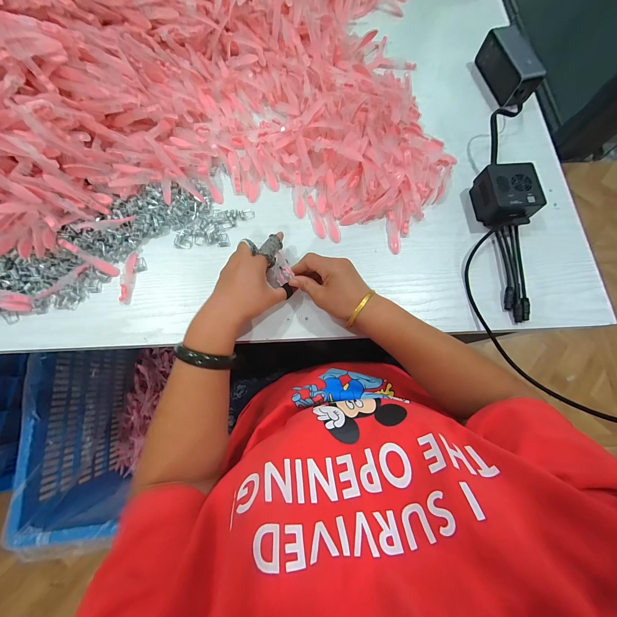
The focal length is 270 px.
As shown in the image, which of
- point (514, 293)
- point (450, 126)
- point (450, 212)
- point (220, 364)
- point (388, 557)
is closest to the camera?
point (388, 557)

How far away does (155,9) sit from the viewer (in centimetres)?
44.1

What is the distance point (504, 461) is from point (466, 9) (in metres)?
0.844

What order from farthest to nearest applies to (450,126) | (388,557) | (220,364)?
1. (450,126)
2. (220,364)
3. (388,557)

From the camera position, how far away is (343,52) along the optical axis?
49.2cm

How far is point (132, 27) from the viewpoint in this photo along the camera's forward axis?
1.428 ft

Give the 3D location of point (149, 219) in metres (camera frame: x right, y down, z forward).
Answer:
(-0.246, -0.138, 0.409)

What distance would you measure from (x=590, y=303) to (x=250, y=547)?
0.532m

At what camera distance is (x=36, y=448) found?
2.131 ft

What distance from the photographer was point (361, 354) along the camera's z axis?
491 millimetres

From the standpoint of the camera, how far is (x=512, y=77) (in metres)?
0.453

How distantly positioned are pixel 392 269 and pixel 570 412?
4.228ft

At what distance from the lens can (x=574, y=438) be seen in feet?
0.729

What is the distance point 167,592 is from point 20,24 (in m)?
0.648

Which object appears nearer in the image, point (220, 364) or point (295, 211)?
point (220, 364)

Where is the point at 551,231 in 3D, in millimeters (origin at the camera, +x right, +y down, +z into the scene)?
(386, -121, 420)

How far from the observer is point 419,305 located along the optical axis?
1.264 feet

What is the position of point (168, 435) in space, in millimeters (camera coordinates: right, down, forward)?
(-144, 131, 273)

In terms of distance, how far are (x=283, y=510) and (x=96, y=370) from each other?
0.924 metres

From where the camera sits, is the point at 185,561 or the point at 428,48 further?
the point at 428,48

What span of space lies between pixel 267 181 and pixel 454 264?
0.329 metres

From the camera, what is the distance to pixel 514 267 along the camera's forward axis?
400 millimetres

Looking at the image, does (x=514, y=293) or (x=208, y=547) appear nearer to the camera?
(x=208, y=547)
